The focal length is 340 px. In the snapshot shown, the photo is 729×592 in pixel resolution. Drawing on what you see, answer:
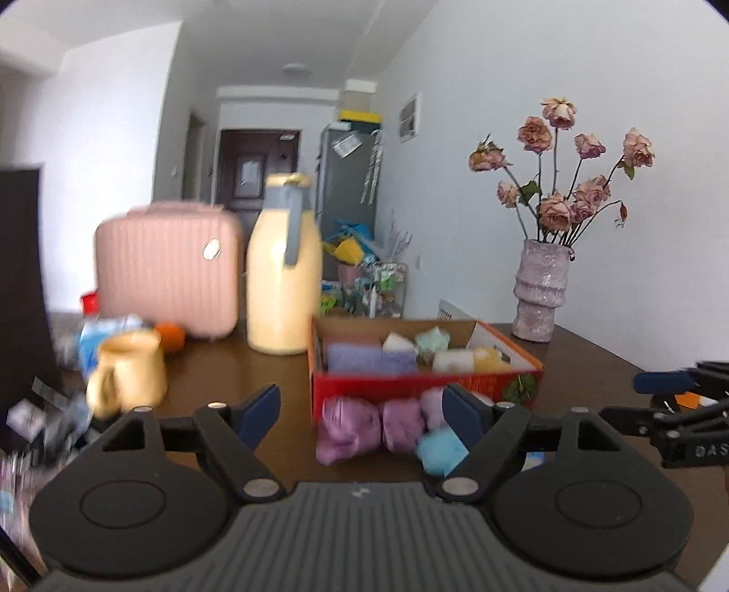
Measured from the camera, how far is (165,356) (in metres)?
0.513

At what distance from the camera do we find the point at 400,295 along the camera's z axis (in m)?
2.347

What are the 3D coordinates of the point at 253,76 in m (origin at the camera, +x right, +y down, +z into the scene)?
(-1.346, -2.826, 3.352)

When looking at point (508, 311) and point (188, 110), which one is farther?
point (188, 110)

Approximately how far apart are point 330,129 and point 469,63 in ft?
5.807

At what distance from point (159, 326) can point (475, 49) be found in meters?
1.760

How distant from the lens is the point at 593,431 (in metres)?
0.076

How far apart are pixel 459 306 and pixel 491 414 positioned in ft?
5.076

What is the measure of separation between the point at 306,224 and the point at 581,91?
36.32 inches

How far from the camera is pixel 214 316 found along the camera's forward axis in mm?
587

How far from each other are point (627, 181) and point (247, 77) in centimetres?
428.2

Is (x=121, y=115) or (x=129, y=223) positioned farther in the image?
(x=121, y=115)

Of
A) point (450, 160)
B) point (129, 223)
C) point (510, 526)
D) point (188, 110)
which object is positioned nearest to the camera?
point (510, 526)

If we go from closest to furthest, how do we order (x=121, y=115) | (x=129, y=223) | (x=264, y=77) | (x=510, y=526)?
(x=510, y=526), (x=129, y=223), (x=121, y=115), (x=264, y=77)

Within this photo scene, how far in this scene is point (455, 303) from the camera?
1.634 m

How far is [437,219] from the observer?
1848 mm

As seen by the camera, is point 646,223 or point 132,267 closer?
point 132,267

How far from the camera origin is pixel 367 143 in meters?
2.956

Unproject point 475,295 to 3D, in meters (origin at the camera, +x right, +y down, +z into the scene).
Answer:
(0.499, -0.043, 1.457)

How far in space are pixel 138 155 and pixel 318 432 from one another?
9.253 feet

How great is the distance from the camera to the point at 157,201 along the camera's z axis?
2394mm

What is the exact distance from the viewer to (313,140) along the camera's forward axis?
4.386 metres

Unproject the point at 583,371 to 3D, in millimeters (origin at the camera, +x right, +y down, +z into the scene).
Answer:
(454, 135, 586)
